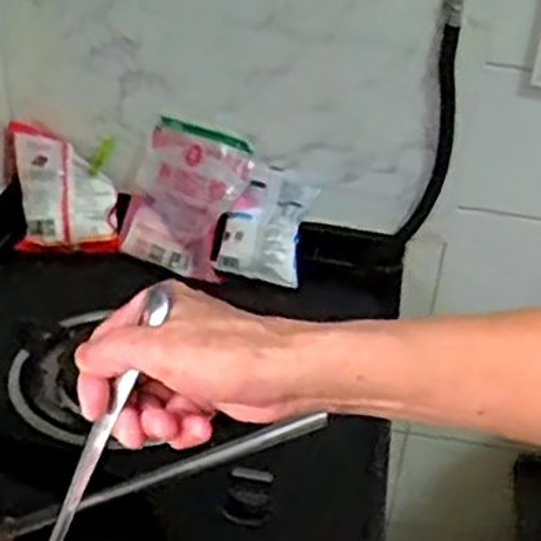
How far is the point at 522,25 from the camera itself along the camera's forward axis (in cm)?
122.7

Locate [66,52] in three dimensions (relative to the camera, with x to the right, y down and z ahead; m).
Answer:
(-0.290, -0.311, 1.297)

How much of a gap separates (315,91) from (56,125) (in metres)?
0.39

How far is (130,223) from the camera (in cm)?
133.9

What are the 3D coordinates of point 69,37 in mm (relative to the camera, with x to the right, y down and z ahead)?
(-283, -330, 1283)

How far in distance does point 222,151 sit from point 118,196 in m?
0.18

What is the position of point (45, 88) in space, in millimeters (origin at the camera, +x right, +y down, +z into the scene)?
(-327, -266, 1330)

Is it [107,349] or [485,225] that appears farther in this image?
[485,225]

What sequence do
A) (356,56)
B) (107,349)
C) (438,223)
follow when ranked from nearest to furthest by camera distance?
(107,349) < (356,56) < (438,223)

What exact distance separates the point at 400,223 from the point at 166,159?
1.195ft

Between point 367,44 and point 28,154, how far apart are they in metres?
0.52

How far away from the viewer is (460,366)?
44.1cm

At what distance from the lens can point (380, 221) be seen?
53.25 inches

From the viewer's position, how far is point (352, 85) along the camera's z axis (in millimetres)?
1289

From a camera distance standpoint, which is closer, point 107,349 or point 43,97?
point 107,349

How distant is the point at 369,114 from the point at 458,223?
0.21m

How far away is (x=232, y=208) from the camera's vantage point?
4.446 ft

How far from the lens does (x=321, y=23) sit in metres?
1.21

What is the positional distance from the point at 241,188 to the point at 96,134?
9.45 inches

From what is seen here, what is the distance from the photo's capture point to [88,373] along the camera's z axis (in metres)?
0.47

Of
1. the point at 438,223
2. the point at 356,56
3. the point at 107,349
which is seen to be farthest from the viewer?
the point at 438,223

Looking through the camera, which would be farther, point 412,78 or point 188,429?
point 412,78

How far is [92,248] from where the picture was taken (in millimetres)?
1313
